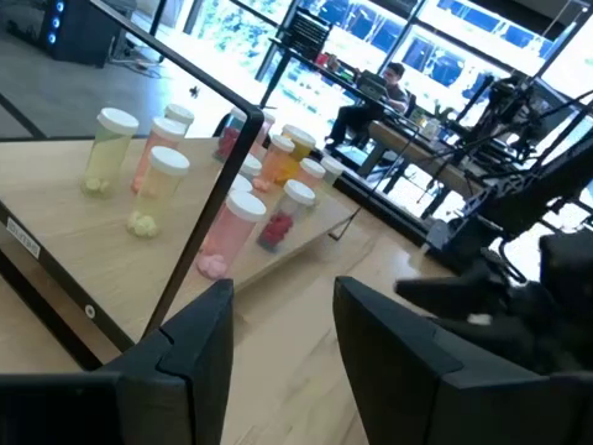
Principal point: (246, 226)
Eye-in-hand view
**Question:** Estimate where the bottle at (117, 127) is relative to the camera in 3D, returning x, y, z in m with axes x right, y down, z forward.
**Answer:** [-0.091, -0.069, 0.282]

